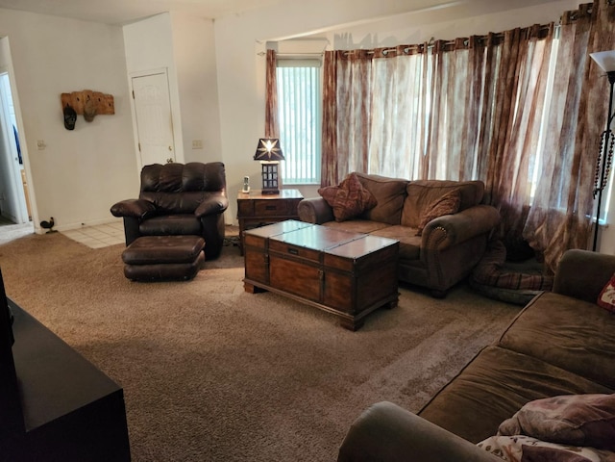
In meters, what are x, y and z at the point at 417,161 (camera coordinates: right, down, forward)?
(1.19, -0.75, 4.57)

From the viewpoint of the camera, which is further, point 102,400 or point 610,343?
point 610,343

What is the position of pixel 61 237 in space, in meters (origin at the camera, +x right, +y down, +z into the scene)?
(-3.13, 0.08, 5.39)

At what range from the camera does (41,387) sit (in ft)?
4.25

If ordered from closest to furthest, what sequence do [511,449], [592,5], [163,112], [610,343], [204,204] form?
[511,449], [610,343], [592,5], [204,204], [163,112]

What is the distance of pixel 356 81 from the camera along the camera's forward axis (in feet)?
15.8

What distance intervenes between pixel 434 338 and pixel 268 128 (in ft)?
11.4

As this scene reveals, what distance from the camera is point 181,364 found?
255 cm

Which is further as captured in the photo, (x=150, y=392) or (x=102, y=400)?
(x=150, y=392)

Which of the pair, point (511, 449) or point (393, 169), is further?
point (393, 169)

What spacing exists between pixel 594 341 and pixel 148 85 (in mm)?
5649

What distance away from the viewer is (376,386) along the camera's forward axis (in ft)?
7.64

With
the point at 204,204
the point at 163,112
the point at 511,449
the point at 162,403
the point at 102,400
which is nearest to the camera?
the point at 511,449

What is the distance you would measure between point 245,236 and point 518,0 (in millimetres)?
3074

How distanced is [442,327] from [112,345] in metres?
2.24

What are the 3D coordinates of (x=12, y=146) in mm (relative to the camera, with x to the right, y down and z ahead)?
(-4077, -1164, 5848)

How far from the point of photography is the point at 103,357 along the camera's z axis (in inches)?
103

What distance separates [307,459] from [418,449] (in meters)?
0.98

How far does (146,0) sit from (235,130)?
1740 mm

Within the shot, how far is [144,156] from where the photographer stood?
6.15 meters

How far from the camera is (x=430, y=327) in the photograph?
9.81 ft

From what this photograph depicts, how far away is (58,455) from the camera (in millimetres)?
1165

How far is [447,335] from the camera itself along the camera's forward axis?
2879mm
